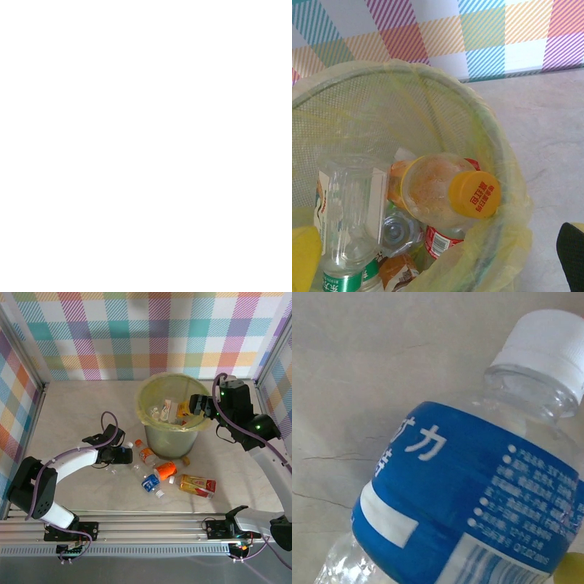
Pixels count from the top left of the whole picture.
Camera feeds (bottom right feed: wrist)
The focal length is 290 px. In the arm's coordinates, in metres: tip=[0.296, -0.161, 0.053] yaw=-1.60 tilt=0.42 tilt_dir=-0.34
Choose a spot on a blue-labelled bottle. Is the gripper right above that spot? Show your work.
Blue-labelled bottle: pixel (472, 504)
Spot straight below the gripper: (412, 568)
Error right in the image ≈ 0.012 m
Error up in the image ≈ 0.024 m
Image right, in the arm's axes = (cos(yaw), sin(yaw)) = (cos(-1.60), sin(-1.60)) = (-0.029, -1.000)
Image up, in the arm's axes = (-sin(yaw), cos(yaw)) = (1.000, -0.029)
Move = error right * image right + error up * image up = 0.012 * (-0.029, -1.000) + 0.024 * (1.000, -0.029) = (0.024, -0.013) m
Target = tip + move = (0.296, -0.161) + (0.024, -0.013) = (0.320, -0.174) m
Distance to move = sqrt(0.024^2 + (-0.013)^2) = 0.027 m
Lined up (within 0.02 m)? 0.027 >= 0.02, so no
